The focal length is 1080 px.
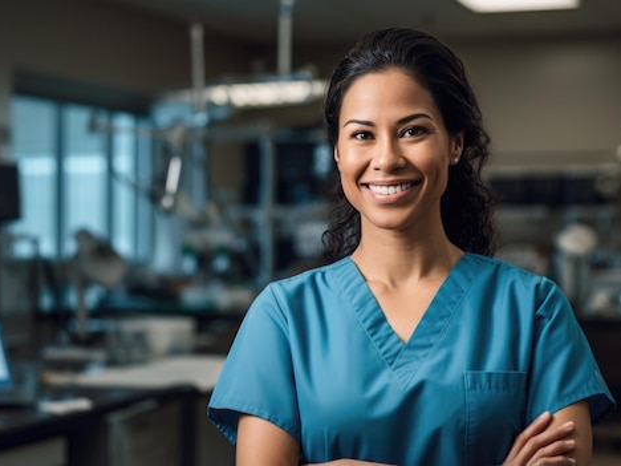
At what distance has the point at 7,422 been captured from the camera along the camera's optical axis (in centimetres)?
282

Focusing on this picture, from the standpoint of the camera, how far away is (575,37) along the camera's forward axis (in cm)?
822

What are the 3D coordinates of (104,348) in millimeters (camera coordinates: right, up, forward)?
(-791, -443, 4127)

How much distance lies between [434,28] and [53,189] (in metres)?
3.02

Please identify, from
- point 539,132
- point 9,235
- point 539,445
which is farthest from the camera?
point 539,132

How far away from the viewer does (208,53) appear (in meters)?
8.20

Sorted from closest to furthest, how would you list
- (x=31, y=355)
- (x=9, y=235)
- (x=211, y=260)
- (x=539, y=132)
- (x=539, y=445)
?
(x=539, y=445) < (x=9, y=235) < (x=31, y=355) < (x=211, y=260) < (x=539, y=132)

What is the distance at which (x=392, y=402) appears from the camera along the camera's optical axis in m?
1.27

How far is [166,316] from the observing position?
5.84 meters

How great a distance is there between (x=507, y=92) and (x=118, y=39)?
121 inches

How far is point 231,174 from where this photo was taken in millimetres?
8621

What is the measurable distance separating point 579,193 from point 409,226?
21.7ft

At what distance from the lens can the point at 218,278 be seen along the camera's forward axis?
21.9 ft

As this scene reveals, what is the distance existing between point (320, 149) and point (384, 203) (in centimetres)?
593

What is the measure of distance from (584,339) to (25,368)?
9.52 feet

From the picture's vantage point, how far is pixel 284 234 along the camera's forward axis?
7.65 meters

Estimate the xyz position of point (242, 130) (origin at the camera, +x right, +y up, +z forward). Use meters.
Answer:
(-0.36, 0.53, 5.63)

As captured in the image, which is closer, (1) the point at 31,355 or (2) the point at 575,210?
(1) the point at 31,355

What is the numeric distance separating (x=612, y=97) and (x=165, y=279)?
3624mm

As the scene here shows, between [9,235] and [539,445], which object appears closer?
[539,445]

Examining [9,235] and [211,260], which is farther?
[211,260]

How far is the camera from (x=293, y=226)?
771cm

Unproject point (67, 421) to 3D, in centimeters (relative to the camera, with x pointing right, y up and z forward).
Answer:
(-68, -53, 300)
